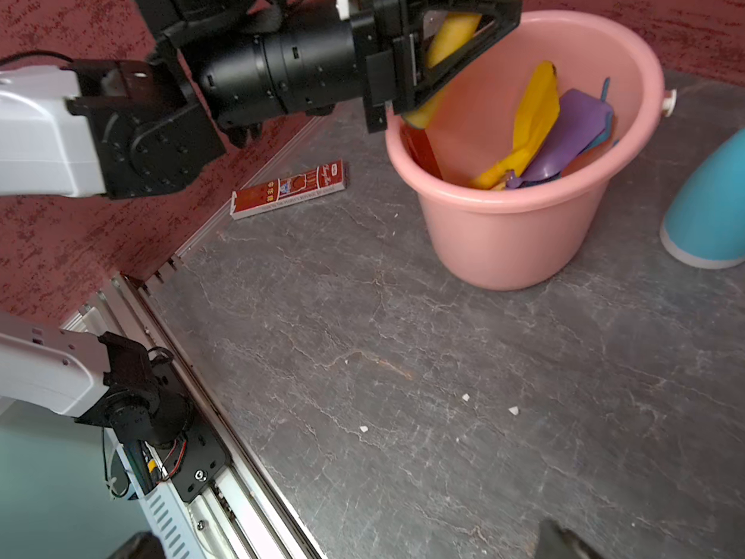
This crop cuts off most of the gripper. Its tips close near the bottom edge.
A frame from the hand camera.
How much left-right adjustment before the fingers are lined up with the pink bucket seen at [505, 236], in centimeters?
13.7cm right

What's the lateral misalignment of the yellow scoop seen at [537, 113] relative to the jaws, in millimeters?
176mm right

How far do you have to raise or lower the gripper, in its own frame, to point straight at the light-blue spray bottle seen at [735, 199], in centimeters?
2.6cm up

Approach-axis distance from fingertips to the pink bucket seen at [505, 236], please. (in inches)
11.2in

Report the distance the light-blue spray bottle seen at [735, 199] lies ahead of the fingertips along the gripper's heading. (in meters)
0.294m

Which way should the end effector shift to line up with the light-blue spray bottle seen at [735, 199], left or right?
Right

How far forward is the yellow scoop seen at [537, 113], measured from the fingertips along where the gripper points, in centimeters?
35.5cm

